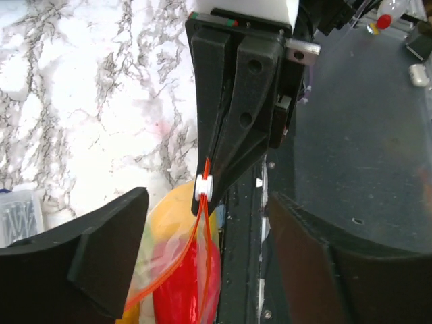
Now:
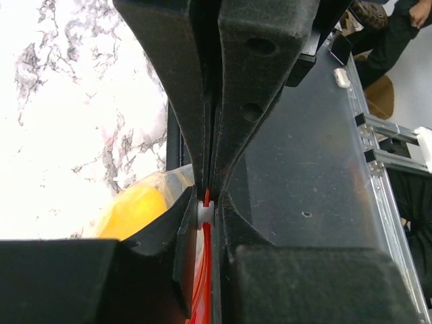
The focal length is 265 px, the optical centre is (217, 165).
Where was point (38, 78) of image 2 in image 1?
[113, 82]
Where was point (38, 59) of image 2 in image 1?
[115, 66]
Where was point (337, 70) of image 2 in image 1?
[413, 67]
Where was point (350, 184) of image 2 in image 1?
[417, 194]
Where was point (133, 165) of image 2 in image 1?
[185, 158]
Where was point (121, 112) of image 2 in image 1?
[178, 110]
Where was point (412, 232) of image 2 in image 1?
out of view
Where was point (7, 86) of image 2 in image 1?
[91, 89]
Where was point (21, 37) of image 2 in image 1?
[104, 48]
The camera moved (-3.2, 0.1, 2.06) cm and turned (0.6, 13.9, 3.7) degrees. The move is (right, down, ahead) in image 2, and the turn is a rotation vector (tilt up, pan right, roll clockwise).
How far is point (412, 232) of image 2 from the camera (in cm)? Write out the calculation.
In image 1: out of view, so can't triangulate
Depth by eye: about 91.0 cm
